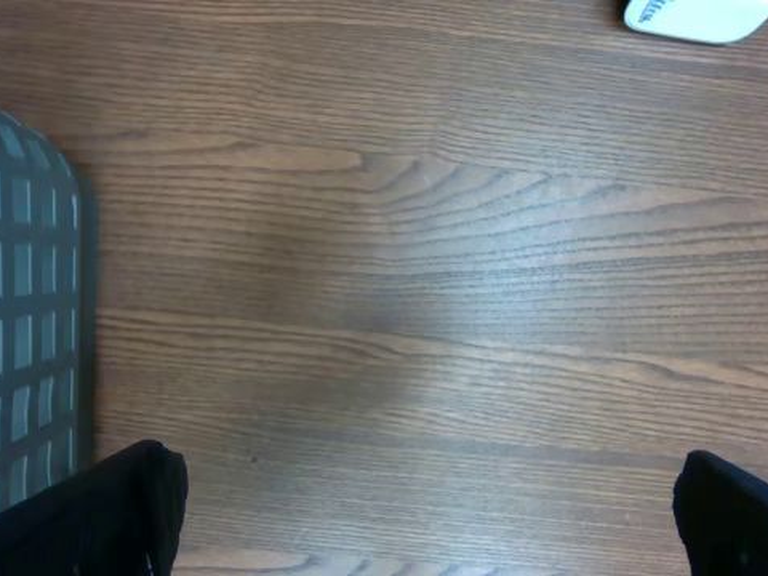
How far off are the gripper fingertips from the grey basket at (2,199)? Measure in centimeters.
25.3

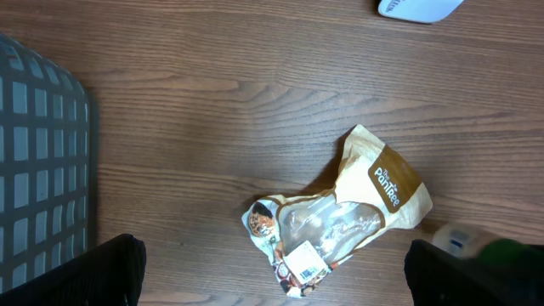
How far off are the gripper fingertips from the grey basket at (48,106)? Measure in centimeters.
25.3

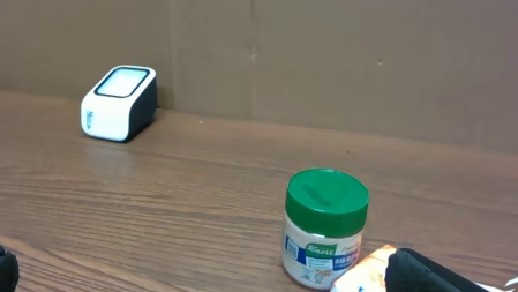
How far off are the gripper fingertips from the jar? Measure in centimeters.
21.7

